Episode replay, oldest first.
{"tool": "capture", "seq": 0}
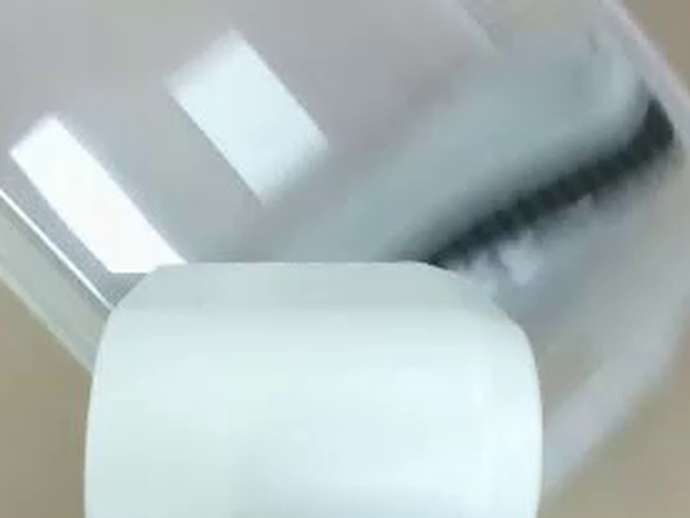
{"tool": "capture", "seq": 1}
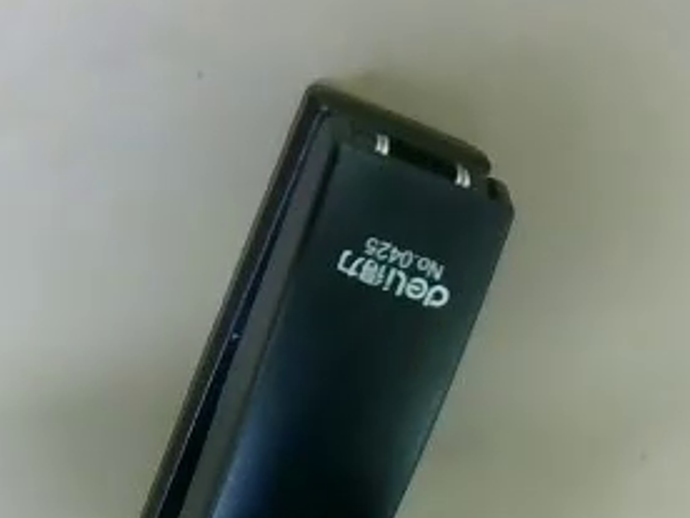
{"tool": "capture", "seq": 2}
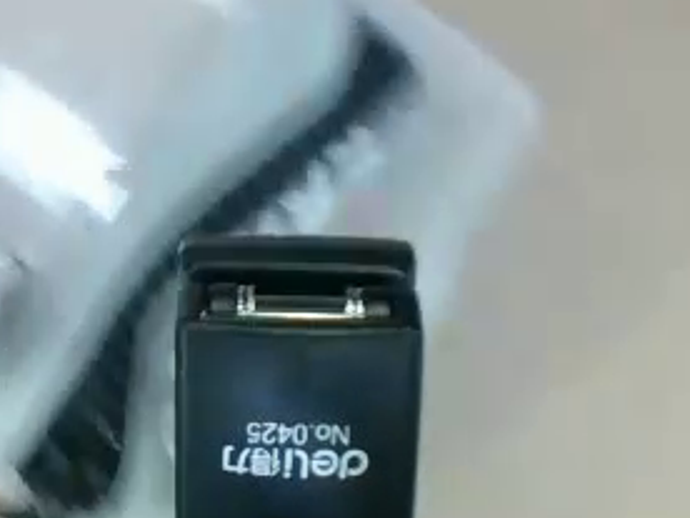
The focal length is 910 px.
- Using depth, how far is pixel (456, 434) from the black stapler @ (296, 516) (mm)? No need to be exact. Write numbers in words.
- Three hundred seven millimetres
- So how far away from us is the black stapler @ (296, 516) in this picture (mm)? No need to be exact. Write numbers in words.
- Ninety-eight millimetres
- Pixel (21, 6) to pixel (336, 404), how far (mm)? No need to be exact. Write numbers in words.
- Three hundred four millimetres
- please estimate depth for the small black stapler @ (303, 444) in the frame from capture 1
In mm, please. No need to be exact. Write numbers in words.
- One hundred twenty-seven millimetres
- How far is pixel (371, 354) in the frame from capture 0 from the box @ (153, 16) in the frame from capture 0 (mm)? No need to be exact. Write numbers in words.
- Two hundred eighty-one millimetres
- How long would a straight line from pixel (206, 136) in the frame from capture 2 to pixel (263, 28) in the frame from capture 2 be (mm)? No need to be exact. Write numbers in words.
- Forty-two millimetres
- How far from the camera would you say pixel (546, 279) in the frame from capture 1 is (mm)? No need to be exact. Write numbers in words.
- One hundred sixty-eight millimetres
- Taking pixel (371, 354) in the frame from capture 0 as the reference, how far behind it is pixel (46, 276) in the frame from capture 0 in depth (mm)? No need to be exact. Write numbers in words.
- Two hundred thirty-seven millimetres
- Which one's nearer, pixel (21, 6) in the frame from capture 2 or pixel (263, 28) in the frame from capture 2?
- Pixel (263, 28) in the frame from capture 2
